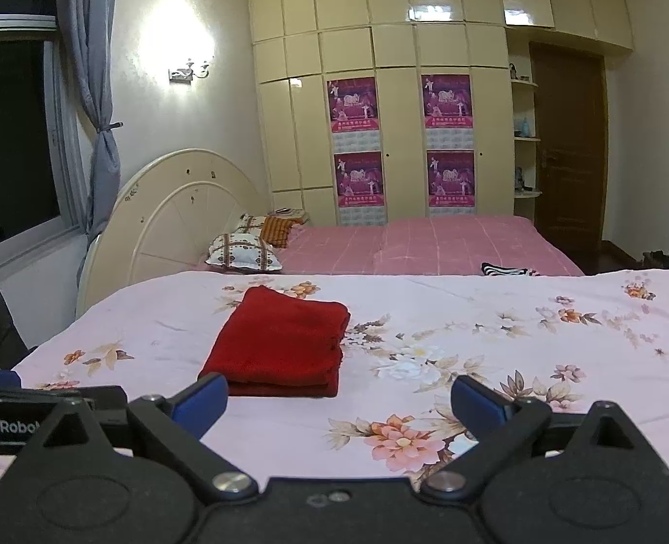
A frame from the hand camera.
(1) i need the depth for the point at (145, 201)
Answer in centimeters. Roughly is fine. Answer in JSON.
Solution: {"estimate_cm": 148}
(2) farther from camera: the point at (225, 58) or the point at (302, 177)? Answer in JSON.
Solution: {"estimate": "point at (302, 177)"}
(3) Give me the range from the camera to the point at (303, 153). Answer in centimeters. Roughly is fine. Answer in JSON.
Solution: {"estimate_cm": 280}
